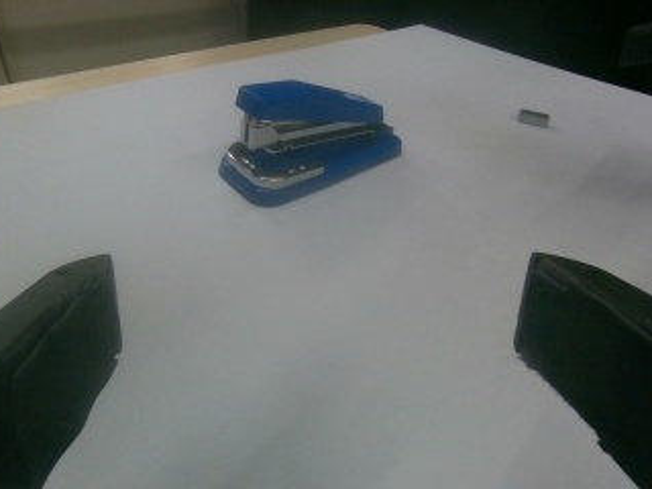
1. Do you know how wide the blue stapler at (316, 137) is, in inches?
3
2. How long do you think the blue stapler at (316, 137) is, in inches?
4
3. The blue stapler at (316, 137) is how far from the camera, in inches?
11
